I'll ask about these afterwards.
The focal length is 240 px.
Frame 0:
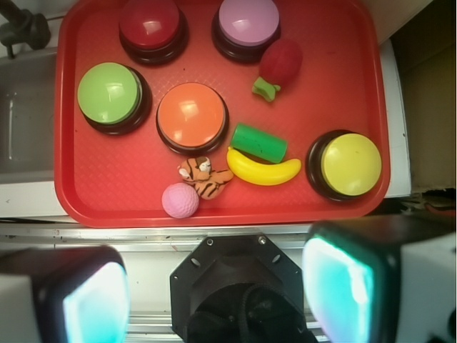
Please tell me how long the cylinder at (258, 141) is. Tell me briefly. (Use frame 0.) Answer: Best guess, 6.3 cm.
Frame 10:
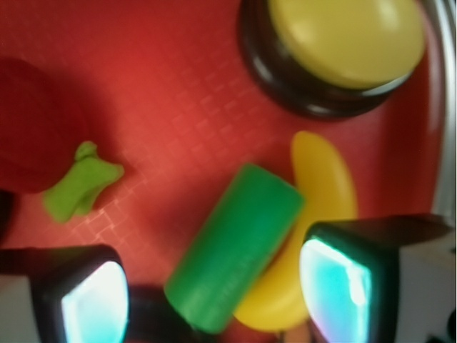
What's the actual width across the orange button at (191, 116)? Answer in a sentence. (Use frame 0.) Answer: I'd estimate 7.9 cm.
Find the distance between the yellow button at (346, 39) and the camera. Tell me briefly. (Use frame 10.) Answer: Roughly 8.2 cm from the viewpoint.
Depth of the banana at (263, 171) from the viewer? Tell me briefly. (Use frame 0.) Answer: 26.9 cm from the camera.
